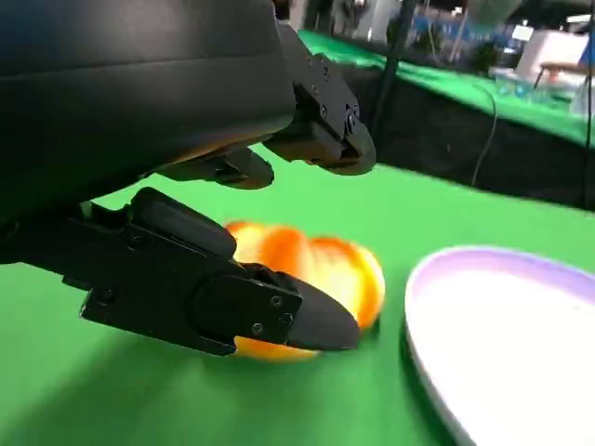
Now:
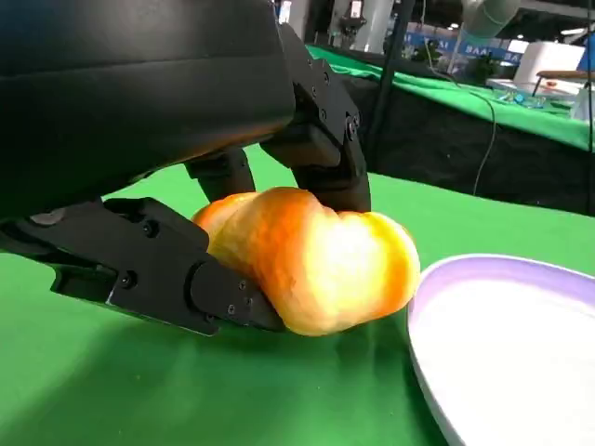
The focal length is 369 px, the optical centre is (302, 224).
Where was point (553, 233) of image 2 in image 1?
[546, 228]
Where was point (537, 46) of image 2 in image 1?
[541, 35]
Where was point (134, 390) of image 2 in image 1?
[165, 368]
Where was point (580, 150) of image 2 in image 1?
[578, 146]
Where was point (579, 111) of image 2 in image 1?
[579, 105]
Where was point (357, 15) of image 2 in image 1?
[360, 3]
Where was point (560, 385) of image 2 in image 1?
[542, 368]
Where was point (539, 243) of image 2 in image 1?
[532, 237]
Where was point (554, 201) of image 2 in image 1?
[550, 193]
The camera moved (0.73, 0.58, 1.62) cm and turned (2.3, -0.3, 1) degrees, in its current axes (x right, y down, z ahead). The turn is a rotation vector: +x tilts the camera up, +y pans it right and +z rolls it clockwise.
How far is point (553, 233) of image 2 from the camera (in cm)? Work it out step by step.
Match in image 1: (546, 228)
Lens distortion: small
With the camera's turn undone = (546, 228) rotated by (-2.3, 0.3, -1) degrees = (549, 239)
Parallax in y = 239 - 233 = 6 px, too small to triangulate
Estimated depth ≈ 38.1 cm
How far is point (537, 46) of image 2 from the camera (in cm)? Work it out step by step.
Match in image 1: (541, 35)
Lens distortion: small
With the camera's turn undone = (541, 35) rotated by (-2.3, 0.3, -1) degrees = (536, 49)
Parallax in y = 49 - 46 = 3 px, too small to triangulate
Estimated depth ≈ 171.6 cm
